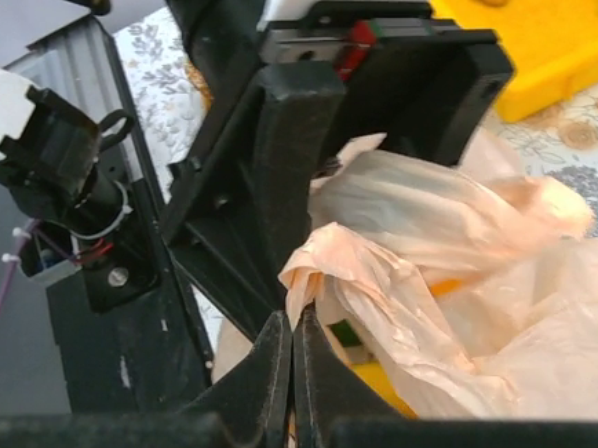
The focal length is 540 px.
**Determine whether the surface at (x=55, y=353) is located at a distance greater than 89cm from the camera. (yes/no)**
No

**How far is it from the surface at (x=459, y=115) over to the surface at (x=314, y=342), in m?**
0.103m

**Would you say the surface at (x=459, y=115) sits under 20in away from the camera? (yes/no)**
Yes

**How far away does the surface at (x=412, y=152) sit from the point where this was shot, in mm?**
198mm

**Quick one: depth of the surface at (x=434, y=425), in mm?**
34mm

